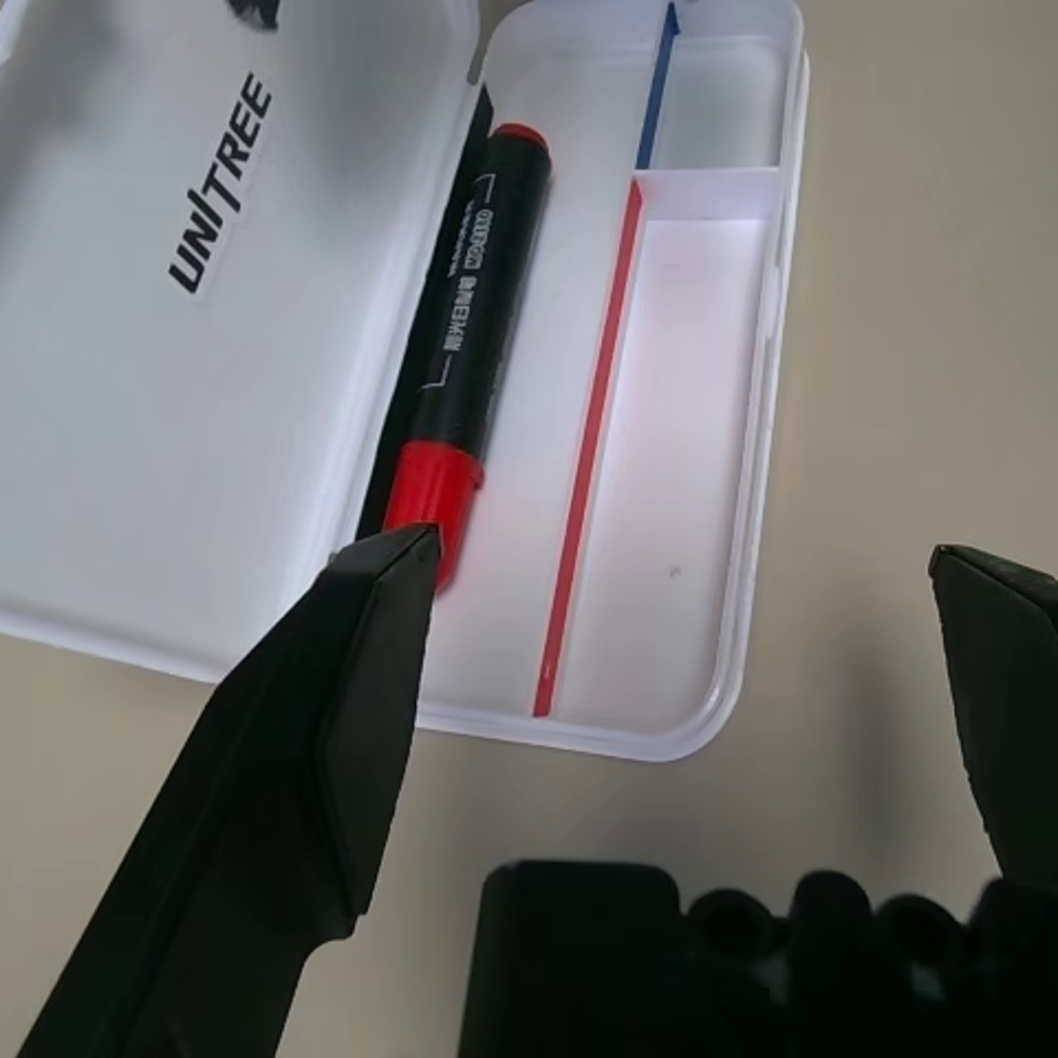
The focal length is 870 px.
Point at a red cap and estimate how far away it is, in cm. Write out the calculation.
Position in the image: (439, 479)
Endpoints: (391, 498), (466, 523)
Apparent size = sqrt((466 - 391)^2 + (523 - 498)^2) = 79 px
Actual size ≈ 1.7 cm
Depth = focal length * actual size / apparent size = 870 * 1.7 / 79 = 18.7 cm
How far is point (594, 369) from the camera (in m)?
0.20
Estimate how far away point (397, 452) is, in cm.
19.4
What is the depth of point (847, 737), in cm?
16.6
